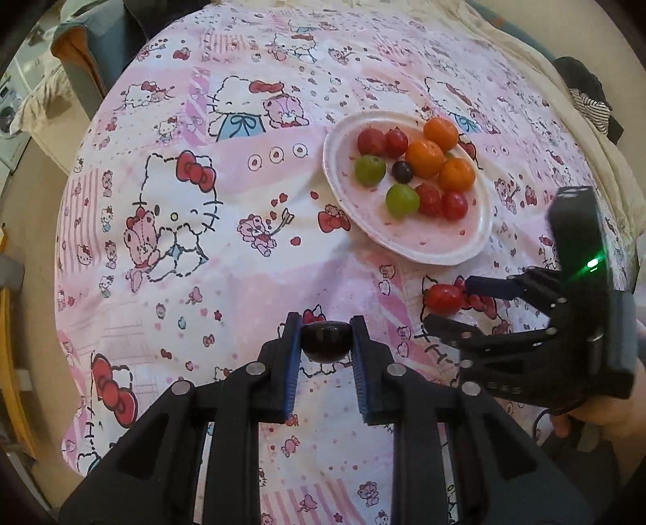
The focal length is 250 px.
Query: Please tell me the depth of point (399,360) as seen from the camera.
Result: approx. 182 millimetres
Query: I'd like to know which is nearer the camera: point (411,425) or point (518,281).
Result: point (411,425)
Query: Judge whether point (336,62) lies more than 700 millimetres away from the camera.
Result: no
